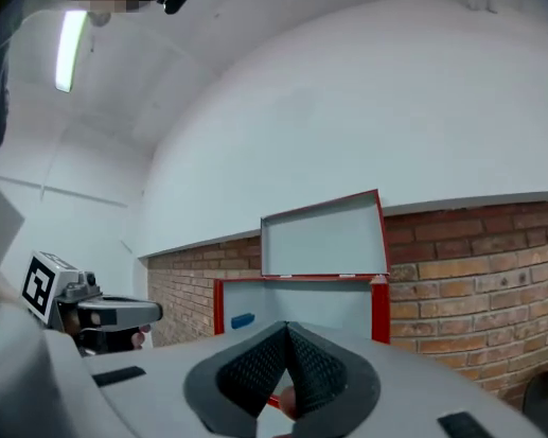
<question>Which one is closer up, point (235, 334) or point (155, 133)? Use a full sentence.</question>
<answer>Of point (235, 334) and point (155, 133), nearest the camera position is point (235, 334).</answer>
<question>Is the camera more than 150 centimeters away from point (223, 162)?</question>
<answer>No</answer>
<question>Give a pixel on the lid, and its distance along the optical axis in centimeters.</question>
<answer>(323, 234), 41.1 centimeters</answer>
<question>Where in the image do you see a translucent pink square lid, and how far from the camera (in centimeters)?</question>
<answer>I don't see the translucent pink square lid anywhere in the frame.</answer>
